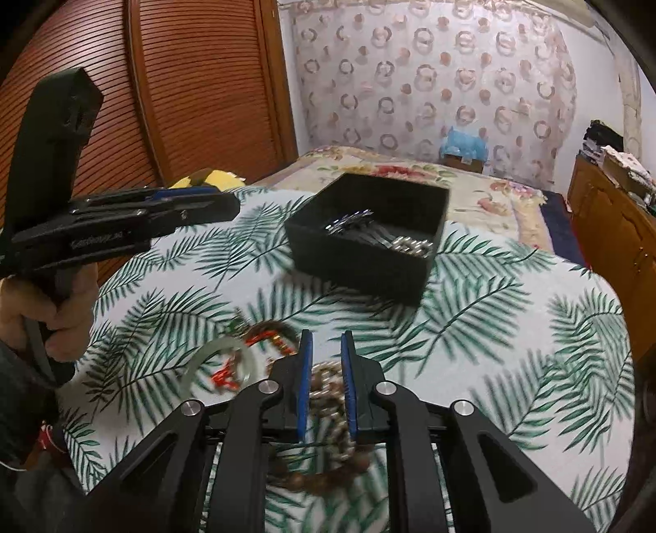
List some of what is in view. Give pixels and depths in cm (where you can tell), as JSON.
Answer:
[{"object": "louvred wardrobe door", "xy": [185, 82], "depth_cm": 63.8}, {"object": "pale green bangle", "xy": [217, 365]}, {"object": "black open box", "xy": [369, 242]}]

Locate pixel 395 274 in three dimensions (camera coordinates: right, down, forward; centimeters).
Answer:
(5.2, -0.2, 18.6)

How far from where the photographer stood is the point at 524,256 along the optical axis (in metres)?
0.222

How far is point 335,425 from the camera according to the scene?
0.142 m

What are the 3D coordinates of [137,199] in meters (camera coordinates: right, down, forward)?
(-0.138, -0.056, 0.139)

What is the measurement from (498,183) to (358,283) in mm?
1207

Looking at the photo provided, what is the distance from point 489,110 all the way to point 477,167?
504 mm

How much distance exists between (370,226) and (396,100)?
1.901 metres

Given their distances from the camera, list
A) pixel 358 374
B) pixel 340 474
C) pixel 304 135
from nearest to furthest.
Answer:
pixel 358 374, pixel 340 474, pixel 304 135

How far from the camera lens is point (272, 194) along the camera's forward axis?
0.393 meters

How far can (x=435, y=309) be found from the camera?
0.646 feet

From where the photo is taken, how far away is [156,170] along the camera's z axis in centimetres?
71.8

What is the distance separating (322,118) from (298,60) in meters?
0.627

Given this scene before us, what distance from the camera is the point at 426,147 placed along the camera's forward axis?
5.647ft

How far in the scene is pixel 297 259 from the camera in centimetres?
23.9

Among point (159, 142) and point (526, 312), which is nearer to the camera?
point (526, 312)

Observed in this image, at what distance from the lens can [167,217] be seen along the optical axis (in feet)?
0.360

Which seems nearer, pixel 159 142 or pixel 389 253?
pixel 389 253
